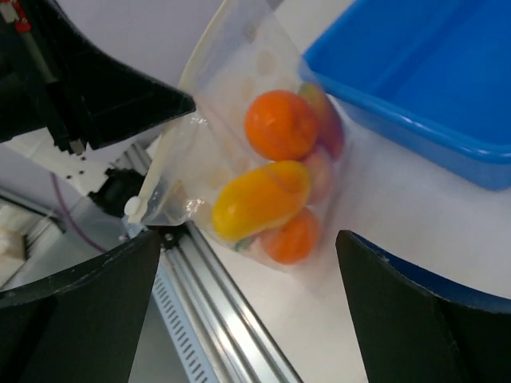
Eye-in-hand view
Please report the offset of the orange food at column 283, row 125 from the fingertips as a signed x, y, z triple in centimeters along the camera axes x right, y down, z forward.
[3.1, -8.7, 15.8]
